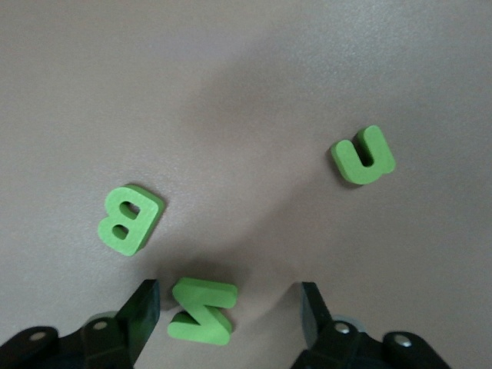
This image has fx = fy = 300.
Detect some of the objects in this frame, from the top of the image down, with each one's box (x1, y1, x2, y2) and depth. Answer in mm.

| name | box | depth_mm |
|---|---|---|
| green foam letter | [331, 125, 396, 184] | 137 |
| green foam letter | [98, 184, 165, 256] | 148 |
| green foam letter | [168, 278, 238, 345] | 148 |

